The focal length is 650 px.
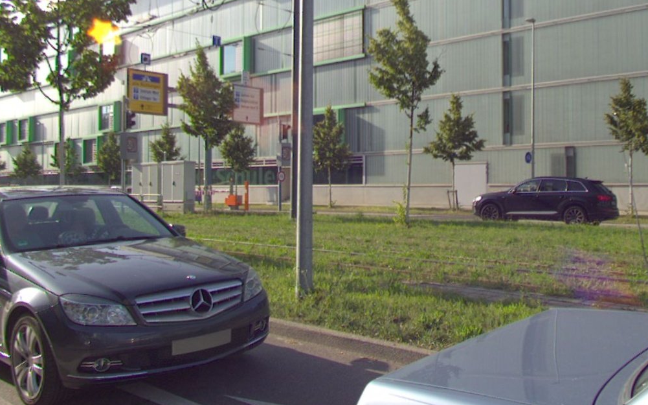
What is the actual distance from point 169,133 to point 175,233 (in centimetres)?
5343

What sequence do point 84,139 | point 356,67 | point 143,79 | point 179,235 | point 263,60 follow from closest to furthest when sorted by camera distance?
point 179,235 → point 143,79 → point 356,67 → point 263,60 → point 84,139

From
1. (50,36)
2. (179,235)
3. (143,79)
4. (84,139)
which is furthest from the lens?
(84,139)

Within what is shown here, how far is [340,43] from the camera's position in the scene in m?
49.5

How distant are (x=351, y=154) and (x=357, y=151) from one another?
5.19 m

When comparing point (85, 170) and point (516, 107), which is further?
point (85, 170)

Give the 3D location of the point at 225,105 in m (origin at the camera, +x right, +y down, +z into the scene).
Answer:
(-3.94, -3.80, 26.04)

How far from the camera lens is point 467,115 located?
138ft

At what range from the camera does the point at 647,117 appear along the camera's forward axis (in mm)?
29377

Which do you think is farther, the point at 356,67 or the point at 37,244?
the point at 356,67

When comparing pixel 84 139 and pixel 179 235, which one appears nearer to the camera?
pixel 179 235

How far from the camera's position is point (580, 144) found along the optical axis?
3692 centimetres

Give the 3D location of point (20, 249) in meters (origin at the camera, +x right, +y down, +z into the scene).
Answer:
(-2.20, 0.33, 4.80)

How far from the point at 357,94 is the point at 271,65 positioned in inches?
408

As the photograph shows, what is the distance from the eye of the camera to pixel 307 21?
23.2 ft

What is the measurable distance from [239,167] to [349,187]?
858 cm

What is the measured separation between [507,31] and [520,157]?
25.7 feet

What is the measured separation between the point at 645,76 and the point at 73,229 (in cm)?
3524

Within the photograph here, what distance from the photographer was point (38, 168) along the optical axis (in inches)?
3113

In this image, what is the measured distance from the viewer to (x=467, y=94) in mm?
42012

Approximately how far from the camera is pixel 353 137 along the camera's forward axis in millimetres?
49023

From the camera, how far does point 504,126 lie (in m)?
40.5

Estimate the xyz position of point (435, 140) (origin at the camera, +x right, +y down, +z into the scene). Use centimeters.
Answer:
(769, -417, 4399)
